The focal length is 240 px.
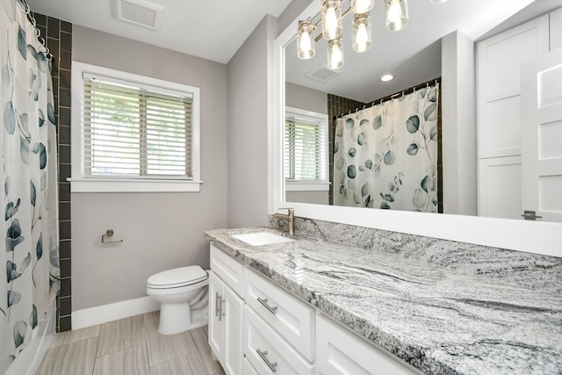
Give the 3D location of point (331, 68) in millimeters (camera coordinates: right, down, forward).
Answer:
(296, -701, 1433)

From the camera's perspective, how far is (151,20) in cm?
197

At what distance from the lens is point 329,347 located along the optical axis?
660mm

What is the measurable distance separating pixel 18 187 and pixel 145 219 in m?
1.07

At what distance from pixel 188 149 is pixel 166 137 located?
0.23 m

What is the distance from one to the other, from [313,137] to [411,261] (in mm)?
973

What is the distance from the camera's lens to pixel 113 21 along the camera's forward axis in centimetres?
197

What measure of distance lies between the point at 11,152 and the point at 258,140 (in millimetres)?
1430

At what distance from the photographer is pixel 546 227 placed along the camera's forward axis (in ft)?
2.31

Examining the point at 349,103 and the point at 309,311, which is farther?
the point at 349,103

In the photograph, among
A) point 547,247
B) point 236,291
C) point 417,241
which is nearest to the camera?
point 547,247

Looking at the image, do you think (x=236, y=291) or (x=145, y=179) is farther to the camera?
(x=145, y=179)

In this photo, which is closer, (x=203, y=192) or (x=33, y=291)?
(x=33, y=291)

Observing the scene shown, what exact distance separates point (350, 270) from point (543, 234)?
560 mm

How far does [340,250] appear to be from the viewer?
1.17 m

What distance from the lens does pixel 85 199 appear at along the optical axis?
203 cm

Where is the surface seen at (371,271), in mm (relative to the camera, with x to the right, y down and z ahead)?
(317, 294, 851)

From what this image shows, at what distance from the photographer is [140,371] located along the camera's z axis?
59.9 inches

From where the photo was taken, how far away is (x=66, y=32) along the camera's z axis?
1.98 metres

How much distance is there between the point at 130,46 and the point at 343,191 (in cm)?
231

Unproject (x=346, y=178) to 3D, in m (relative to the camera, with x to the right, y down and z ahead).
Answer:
(0.37, -0.05, 1.39)

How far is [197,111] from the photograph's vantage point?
8.16 ft

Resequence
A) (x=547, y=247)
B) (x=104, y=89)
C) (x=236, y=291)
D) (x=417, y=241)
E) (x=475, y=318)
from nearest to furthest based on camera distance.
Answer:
(x=475, y=318) → (x=547, y=247) → (x=417, y=241) → (x=236, y=291) → (x=104, y=89)
